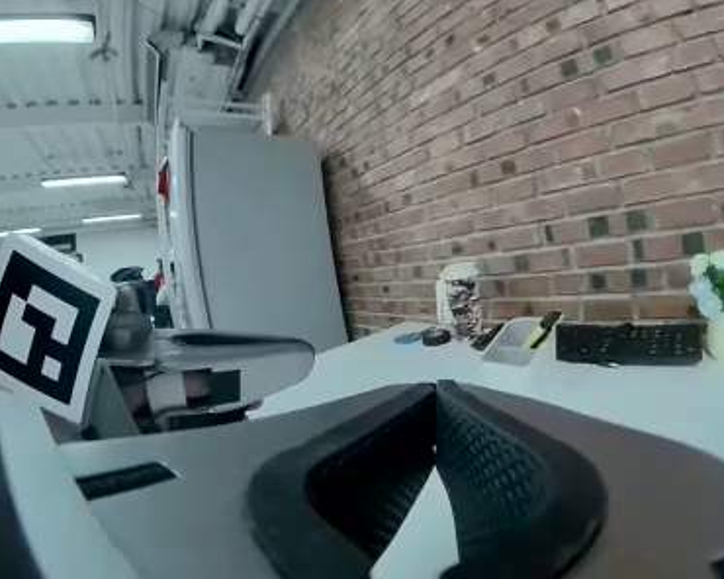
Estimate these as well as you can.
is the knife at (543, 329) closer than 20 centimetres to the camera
No.
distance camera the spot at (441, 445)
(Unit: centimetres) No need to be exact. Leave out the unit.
10
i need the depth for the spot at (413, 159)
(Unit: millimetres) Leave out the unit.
816
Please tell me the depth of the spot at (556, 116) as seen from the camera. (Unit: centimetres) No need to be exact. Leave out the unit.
45
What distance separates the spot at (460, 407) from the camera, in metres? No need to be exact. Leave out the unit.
0.09
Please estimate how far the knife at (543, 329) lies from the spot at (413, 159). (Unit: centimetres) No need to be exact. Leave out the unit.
65
